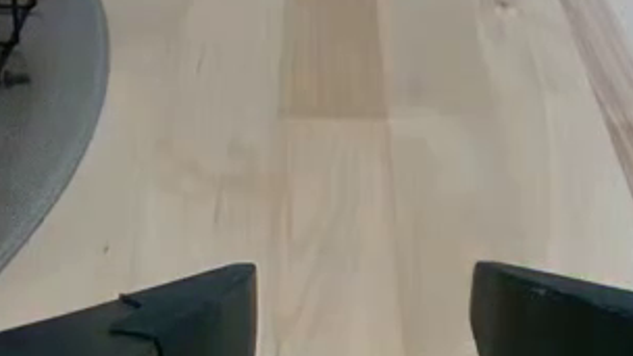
Please verify whether the lens is less than 54 centimeters from pixel column 590, row 51. (Y/N) Answer: Y
Please give distance of pixel column 438, row 128 from pixel column 448, row 294. Report lengths in cm. Round it. Answer: About 9 centimeters
Find out if pixel column 305, row 100 is farther than 21 centimeters from the camera
(Y/N) Answer: Y
Pixel column 438, row 128: more than 20 centimeters from the lens or not? (Y/N) Answer: Y
Which of pixel column 448, row 294 and pixel column 290, row 105 is at the front, depth-wise? Answer: Pixel column 448, row 294
what is distance of pixel column 390, row 315 to the camera
Report lengths in cm. Round it. Answer: About 24 centimeters
What's the distance to pixel column 19, row 205 from the camera position in cm? Round it. Answer: About 26 centimeters
